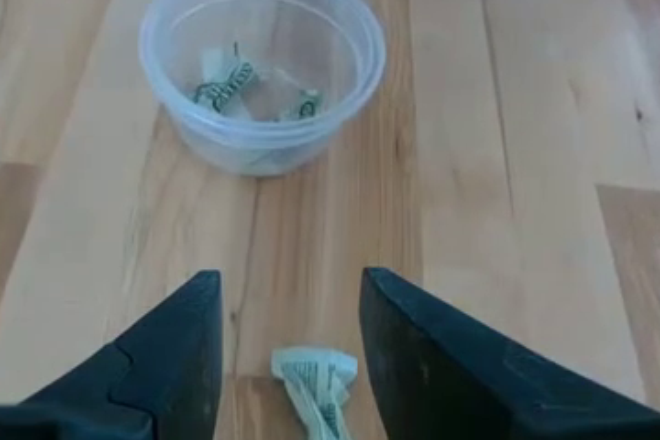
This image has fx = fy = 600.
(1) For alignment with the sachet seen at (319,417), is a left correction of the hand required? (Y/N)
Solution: N.
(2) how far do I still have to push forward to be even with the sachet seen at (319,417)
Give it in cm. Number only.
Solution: 8.1
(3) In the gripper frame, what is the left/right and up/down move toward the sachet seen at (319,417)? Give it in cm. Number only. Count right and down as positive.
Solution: 1.7, 9.7
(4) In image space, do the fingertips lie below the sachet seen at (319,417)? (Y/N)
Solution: N.
